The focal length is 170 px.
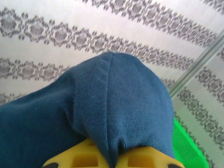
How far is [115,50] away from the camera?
55.3 cm

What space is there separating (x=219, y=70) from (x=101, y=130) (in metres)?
0.803

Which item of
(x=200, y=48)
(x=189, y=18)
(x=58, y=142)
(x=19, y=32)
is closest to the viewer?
(x=58, y=142)

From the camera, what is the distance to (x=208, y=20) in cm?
61.0

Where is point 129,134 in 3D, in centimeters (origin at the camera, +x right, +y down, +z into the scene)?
(0.7, 2.1, 6.9)

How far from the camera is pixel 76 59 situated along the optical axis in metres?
0.519

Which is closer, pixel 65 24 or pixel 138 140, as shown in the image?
pixel 138 140

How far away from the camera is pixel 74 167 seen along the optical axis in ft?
0.223

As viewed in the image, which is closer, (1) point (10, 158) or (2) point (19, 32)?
(1) point (10, 158)

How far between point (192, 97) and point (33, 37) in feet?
2.392

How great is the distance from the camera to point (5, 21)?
36.7 centimetres

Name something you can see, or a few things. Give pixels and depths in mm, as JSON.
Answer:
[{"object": "dark blue t-shirt", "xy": [105, 104], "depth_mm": 70}]

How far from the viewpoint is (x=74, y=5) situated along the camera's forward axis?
399mm

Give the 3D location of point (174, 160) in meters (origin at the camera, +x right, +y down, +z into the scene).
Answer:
(0.025, 0.030, 0.066)

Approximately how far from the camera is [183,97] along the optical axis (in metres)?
0.849

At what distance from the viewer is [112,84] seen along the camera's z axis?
76mm

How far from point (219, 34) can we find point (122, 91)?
79.5 centimetres

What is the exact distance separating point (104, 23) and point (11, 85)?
12.92 inches
